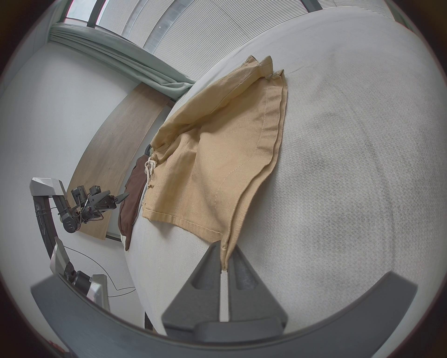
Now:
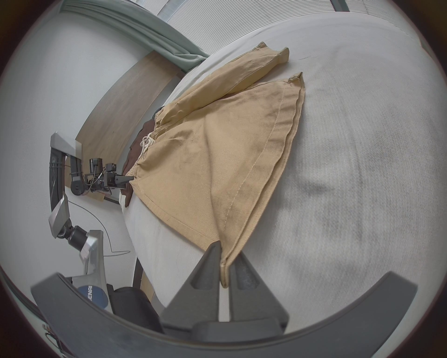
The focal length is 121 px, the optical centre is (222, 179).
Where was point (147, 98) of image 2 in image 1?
[140, 131]
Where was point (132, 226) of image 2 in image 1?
[133, 274]
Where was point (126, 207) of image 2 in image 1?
[127, 249]
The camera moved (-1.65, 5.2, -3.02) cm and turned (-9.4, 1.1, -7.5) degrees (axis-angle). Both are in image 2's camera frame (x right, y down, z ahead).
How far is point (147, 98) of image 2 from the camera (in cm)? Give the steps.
In image 1: (140, 131)
Lens distortion: too large to triangulate
Depth by eye ≈ 83.5 cm
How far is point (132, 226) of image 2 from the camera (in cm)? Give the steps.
In image 1: (133, 274)
Lens distortion: too large to triangulate
Depth by eye ≈ 31.8 cm
